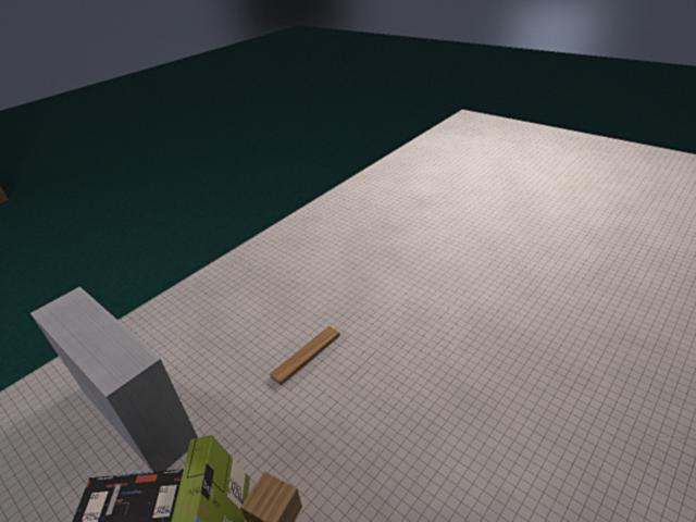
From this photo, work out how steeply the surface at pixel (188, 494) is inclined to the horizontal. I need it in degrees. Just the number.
13

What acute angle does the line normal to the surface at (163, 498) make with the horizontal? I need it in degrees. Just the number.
90

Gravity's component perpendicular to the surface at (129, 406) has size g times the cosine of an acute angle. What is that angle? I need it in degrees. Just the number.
90

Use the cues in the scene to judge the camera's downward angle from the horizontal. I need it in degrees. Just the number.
37

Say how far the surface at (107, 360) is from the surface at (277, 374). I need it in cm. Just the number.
17

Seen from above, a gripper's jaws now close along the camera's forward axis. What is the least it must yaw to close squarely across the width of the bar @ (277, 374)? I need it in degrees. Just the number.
47

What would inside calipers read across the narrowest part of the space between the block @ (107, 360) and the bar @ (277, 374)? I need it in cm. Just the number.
9

